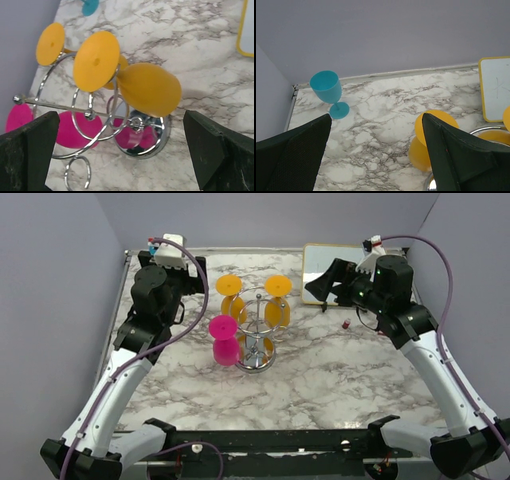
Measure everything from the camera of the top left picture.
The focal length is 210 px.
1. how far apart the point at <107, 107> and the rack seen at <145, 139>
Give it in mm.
About 145 mm, straight-line.
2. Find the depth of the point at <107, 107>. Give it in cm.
It's about 55.7 cm away.
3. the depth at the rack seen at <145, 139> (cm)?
That's 46.5 cm.
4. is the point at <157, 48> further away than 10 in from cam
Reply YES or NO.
YES
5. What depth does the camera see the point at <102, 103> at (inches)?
It's roughly 22.8 in from the lens.
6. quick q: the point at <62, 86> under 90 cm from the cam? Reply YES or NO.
YES
